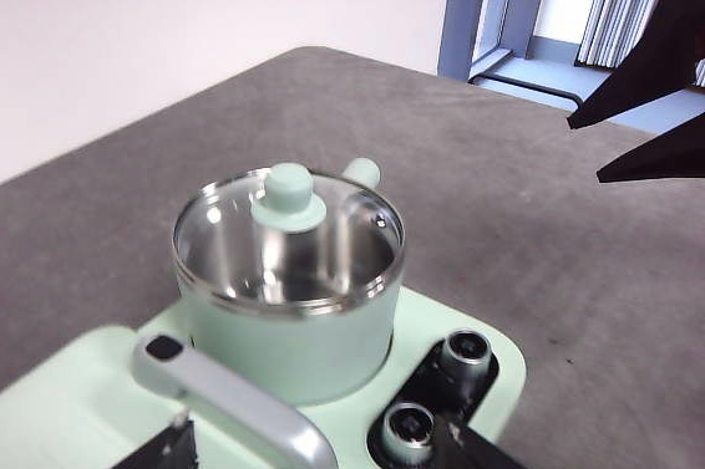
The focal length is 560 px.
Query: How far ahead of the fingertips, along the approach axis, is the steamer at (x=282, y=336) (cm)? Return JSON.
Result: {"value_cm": 20.3}
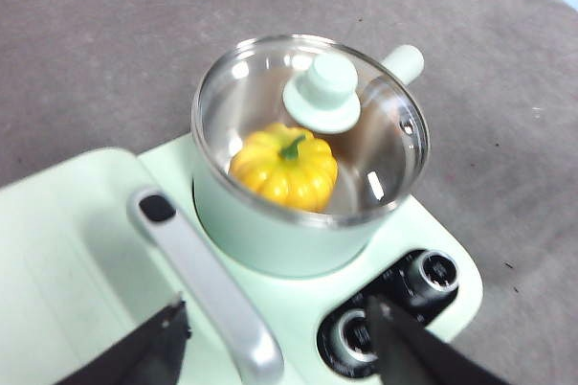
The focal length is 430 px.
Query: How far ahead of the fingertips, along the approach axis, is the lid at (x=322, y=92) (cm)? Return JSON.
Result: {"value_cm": 15.3}
